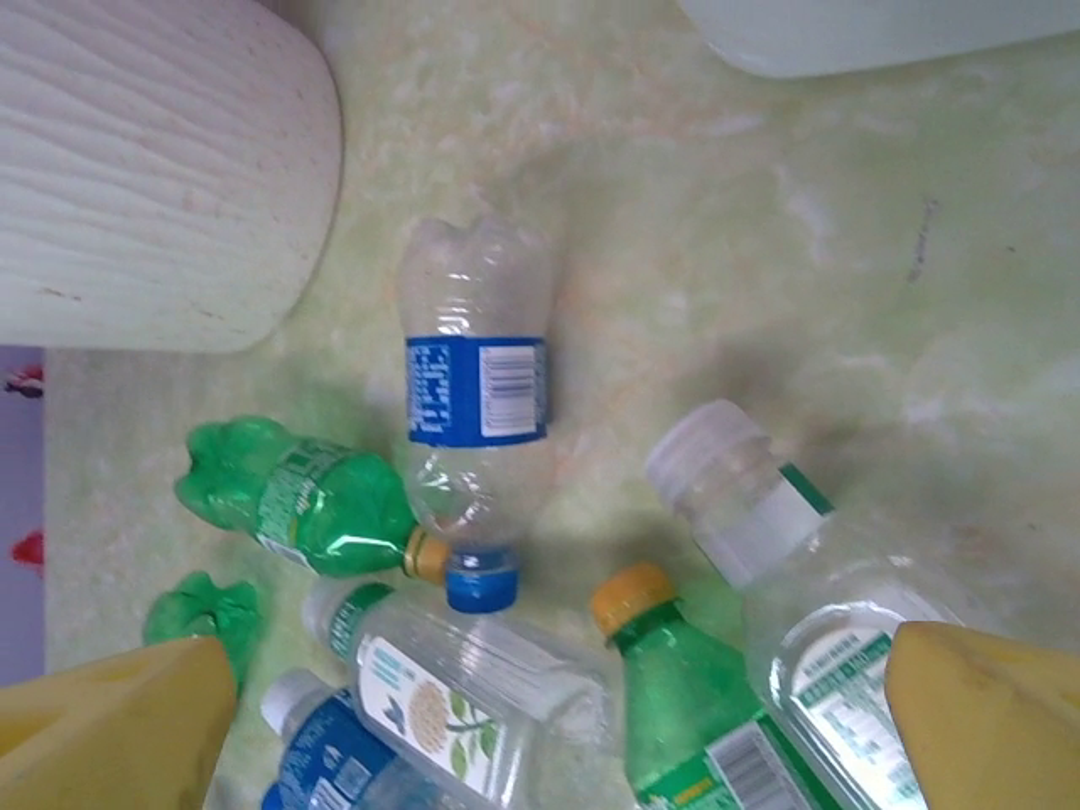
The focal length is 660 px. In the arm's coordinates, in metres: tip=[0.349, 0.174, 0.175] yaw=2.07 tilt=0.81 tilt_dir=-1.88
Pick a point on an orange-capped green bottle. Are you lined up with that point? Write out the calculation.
Orange-capped green bottle: at (675, 692)
Going straight down, the gripper lands at: (791, 569)
Error right in the image ~ -0.039 m
Error up in the image ~ -0.040 m
Image right, in the arm's axes = (cos(yaw), sin(yaw)) = (cos(2.07), sin(2.07)) = (-0.479, 0.878)
Image up, in the arm's axes = (-sin(yaw), cos(yaw)) = (-0.878, -0.479)
Move = error right * image right + error up * image up = -0.039 * (-0.479, 0.878) + (-0.040) * (-0.878, -0.479) = (0.054, -0.015) m
Target = tip + move = (0.349, 0.174) + (0.054, -0.015) = (0.403, 0.159) m
Length of the move = sqrt(0.054**2 + (-0.015)**2) = 0.056 m
Lined up (within 0.02 m)? 0.056 >= 0.02, so no
